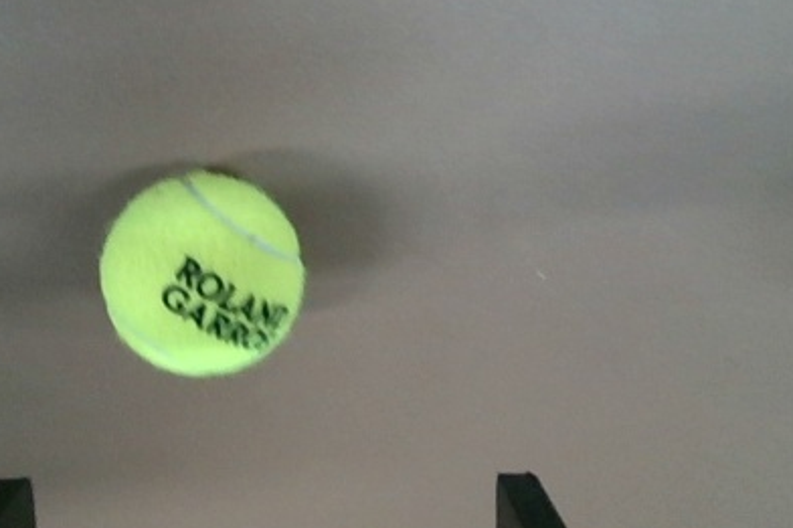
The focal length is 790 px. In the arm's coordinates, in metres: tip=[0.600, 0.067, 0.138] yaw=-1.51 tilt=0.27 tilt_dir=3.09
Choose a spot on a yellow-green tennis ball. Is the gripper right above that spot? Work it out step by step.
Yellow-green tennis ball: pixel (201, 274)
Where the gripper would land: (291, 275)
Gap right in the picture ≈ -0.026 m
Gap up in the picture ≈ 0.008 m
Picture right, in the arm's axes = (cos(yaw), sin(yaw)) = (cos(-1.51), sin(-1.51)) = (0.061, -0.998)
Picture up, in the arm's axes = (-sin(yaw), cos(yaw)) = (0.998, 0.061)
Move = gap right × picture right + gap up × picture up = -0.026 × (0.061, -0.998) + 0.008 × (0.998, 0.061) = (0.006, 0.026) m
New position = tip + move = (0.600, 0.067) + (0.006, 0.026) = (0.606, 0.093) m
Distance to move = √(0.006² + 0.026²) = 0.027 m
Lined up (within 0.02 m)? 0.027 ≥ 0.02, so no
